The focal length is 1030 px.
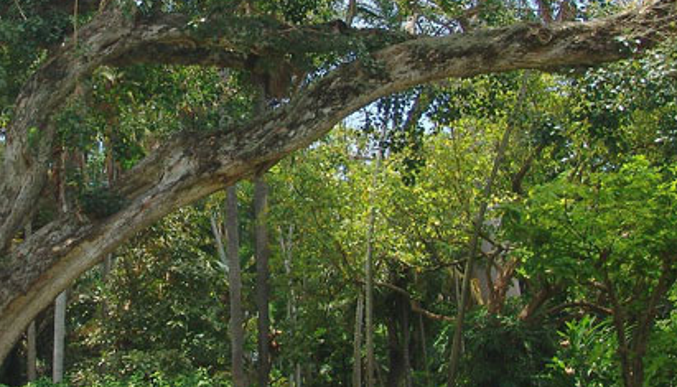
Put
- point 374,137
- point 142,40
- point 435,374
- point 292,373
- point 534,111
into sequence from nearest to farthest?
point 142,40 → point 374,137 → point 534,111 → point 435,374 → point 292,373

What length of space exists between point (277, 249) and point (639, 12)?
1862 centimetres

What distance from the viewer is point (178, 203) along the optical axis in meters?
12.4

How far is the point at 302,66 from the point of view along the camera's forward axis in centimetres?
1356

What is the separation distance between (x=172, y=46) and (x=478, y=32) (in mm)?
3964

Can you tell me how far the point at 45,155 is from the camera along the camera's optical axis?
12.3m

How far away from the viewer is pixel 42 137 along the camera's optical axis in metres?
12.2

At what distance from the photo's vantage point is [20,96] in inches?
492

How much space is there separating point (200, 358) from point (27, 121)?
15.3 m

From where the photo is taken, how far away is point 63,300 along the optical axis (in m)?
22.7

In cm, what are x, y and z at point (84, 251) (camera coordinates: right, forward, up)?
(-296, 1198, -67)

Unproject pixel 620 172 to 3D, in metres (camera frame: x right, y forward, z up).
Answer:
(3.54, 12.92, 0.27)

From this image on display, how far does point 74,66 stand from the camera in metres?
12.4

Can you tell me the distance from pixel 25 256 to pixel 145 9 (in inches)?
131

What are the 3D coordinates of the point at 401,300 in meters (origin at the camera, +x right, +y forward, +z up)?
(1.72, 28.12, -2.93)

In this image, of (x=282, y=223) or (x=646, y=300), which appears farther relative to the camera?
(x=282, y=223)

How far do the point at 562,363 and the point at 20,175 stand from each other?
9.09 m

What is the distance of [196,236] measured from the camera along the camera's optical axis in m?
29.2

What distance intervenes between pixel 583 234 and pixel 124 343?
54.3ft

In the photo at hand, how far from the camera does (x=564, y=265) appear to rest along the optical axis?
12790mm

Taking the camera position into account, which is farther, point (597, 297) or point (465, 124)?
point (465, 124)

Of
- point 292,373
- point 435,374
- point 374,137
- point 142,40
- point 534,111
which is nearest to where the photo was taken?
point 142,40
